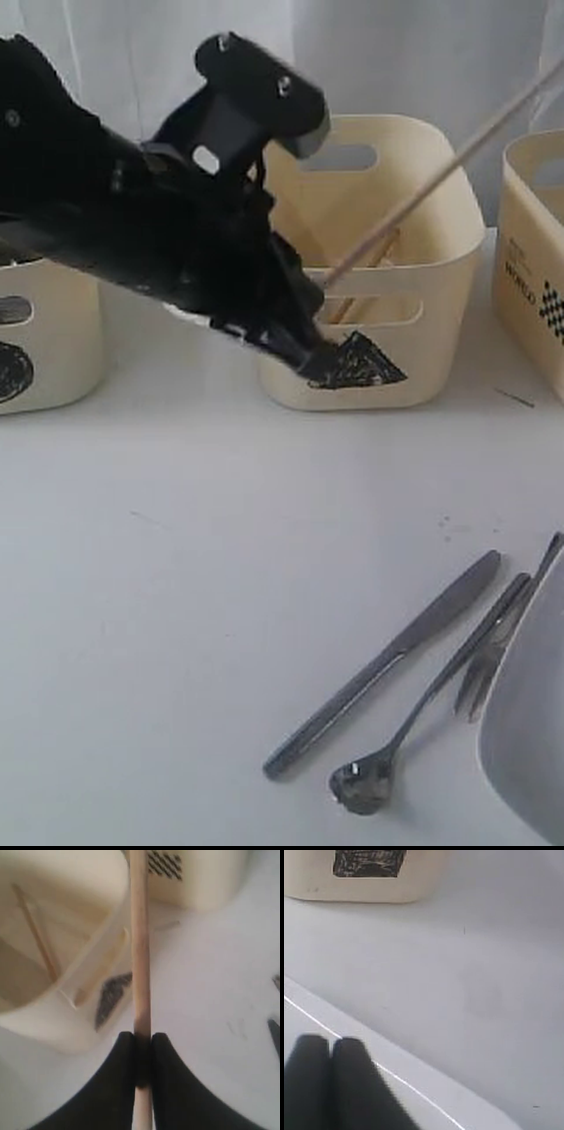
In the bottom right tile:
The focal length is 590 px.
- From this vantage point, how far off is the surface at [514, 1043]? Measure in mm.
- Around 363mm
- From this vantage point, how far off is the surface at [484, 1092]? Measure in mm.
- Around 329mm
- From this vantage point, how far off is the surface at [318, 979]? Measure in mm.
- Around 360mm
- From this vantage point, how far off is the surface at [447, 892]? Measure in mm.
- Around 478mm
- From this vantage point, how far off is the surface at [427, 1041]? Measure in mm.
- Around 344mm
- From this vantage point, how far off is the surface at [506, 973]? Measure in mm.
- Around 413mm
